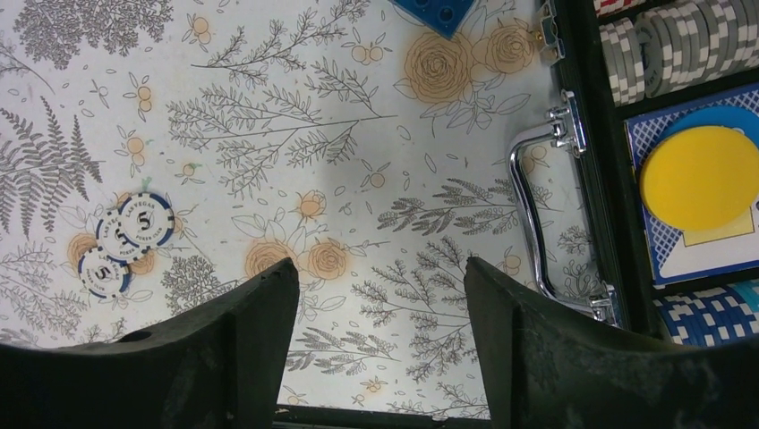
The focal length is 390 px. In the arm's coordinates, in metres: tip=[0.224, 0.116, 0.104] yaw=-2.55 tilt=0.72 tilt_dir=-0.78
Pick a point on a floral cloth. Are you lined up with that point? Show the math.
Floral cloth: pixel (314, 124)
Spot straight below the gripper: (410, 220)
Error right in the picture ≈ -0.061 m
Error up in the picture ≈ 0.060 m
Picture right, in the arm's axes = (cos(yaw), sin(yaw)) = (cos(-2.55), sin(-2.55)) = (-0.830, -0.558)
Picture up, in the arm's axes = (-sin(yaw), cos(yaw)) = (0.558, -0.830)
Move = error right × picture right + error up × picture up = -0.061 × (-0.830, -0.558) + 0.060 × (0.558, -0.830) = (0.084, -0.016) m
Goal = tip + move = (0.224, 0.116) + (0.084, -0.016) = (0.308, 0.100) m
Distance to move = √(0.084² + (-0.016)²) = 0.086 m
Lined up (within 0.02 m)? 0.086 ≥ 0.02, so no
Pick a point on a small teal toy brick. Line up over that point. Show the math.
Small teal toy brick: pixel (441, 20)
Spot straight below the gripper: (410, 220)
Error right in the picture ≈ 0.018 m
Error up in the picture ≈ 0.115 m
Picture right, in the arm's axes = (cos(yaw), sin(yaw)) = (cos(-2.55), sin(-2.55)) = (-0.830, -0.558)
Picture up, in the arm's axes = (-sin(yaw), cos(yaw)) = (0.558, -0.830)
Move = error right × picture right + error up × picture up = 0.018 × (-0.830, -0.558) + 0.115 × (0.558, -0.830) = (0.049, -0.105) m
Goal = tip + move = (0.224, 0.116) + (0.049, -0.105) = (0.273, 0.011) m
Distance to move = √(0.049² + (-0.105)²) = 0.116 m
Lined up before moving (within 0.02 m)? 0.116 ≥ 0.02, so no
